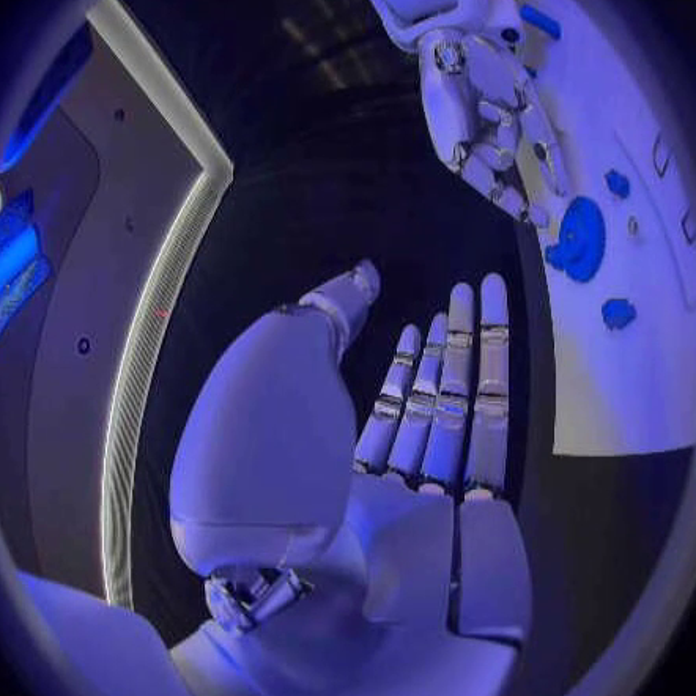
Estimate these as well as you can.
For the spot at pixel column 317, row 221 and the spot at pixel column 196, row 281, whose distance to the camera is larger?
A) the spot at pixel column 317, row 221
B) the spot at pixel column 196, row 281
B
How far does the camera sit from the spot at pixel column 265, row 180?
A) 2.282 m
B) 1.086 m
B
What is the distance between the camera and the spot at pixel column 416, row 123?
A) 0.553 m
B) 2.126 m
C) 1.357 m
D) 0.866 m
D
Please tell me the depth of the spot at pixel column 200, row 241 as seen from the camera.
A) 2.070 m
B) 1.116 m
B
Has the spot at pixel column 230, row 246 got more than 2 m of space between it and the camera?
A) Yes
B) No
B
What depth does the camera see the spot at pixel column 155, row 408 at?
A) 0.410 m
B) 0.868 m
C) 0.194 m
B
